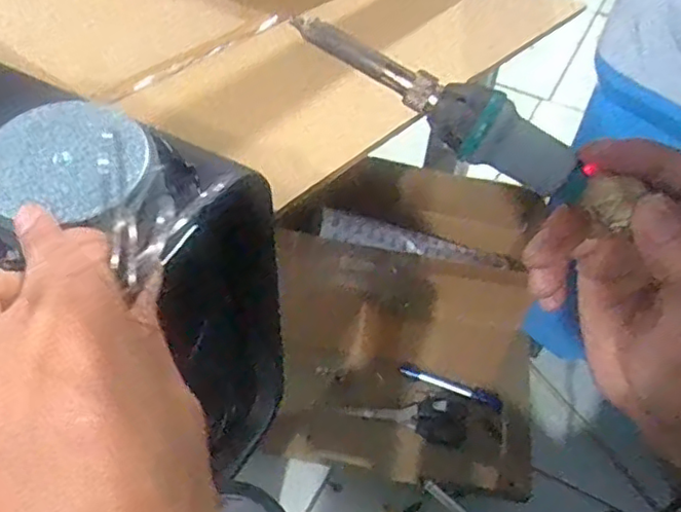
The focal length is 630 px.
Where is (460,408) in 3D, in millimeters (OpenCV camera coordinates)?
(147, 189, 768)

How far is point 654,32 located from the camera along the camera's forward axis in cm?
53.4

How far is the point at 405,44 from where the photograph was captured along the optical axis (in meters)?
0.643

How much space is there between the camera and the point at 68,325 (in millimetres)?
137

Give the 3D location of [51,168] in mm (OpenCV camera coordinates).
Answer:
(-111, -33, 239)

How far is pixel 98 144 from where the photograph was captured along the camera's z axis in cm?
24.7

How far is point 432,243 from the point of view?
0.803 metres

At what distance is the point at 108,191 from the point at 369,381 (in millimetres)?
598

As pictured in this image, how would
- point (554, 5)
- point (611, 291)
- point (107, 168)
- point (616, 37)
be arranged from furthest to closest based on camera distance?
point (554, 5), point (616, 37), point (611, 291), point (107, 168)

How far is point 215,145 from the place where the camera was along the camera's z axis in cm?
53.0

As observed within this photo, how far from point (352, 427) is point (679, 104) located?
46.0 centimetres

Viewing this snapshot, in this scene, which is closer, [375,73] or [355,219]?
[375,73]

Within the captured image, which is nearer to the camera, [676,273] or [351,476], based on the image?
[676,273]

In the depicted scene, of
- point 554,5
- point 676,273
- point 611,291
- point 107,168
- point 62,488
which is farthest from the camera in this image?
point 554,5

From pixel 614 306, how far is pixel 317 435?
0.504 m

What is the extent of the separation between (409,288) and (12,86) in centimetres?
45.8

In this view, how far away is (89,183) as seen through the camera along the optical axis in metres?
0.236

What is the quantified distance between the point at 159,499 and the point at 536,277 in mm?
166

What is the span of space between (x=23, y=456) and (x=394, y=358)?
0.682 metres

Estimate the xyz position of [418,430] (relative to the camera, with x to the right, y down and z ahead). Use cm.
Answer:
(9.3, 21.1, 74.7)

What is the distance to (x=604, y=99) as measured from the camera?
61.0 centimetres

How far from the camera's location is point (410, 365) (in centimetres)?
79.1

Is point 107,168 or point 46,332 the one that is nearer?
point 46,332
